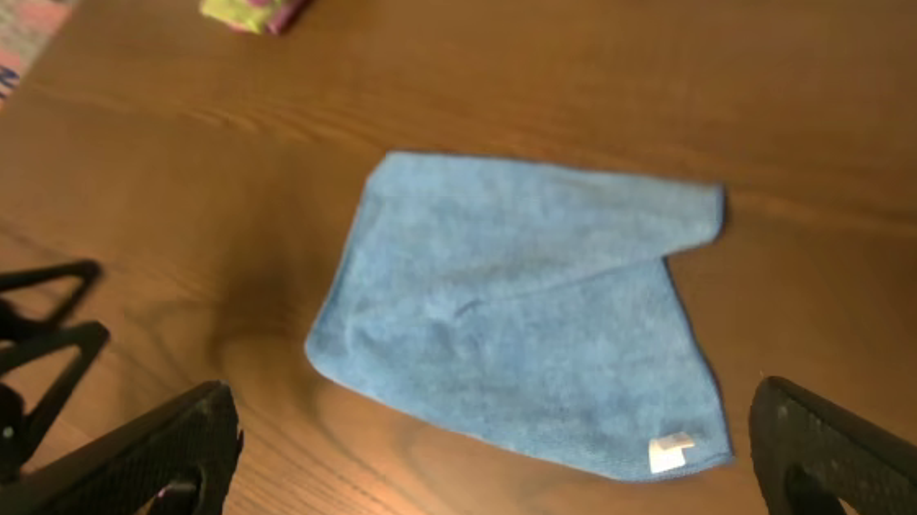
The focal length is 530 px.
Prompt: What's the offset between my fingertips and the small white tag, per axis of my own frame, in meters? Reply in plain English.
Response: 0.112 m to the right, 0.192 m down and 0.172 m forward, gripper frame.

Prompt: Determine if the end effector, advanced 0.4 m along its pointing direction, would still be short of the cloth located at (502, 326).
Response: no

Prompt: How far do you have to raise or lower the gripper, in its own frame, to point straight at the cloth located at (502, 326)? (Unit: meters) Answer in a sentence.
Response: For the arm to point straight at the cloth located at (502, 326), its up/down shift in the gripper frame is 0.160 m down.

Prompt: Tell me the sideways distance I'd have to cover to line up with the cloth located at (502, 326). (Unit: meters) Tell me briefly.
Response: About 0.011 m to the right.

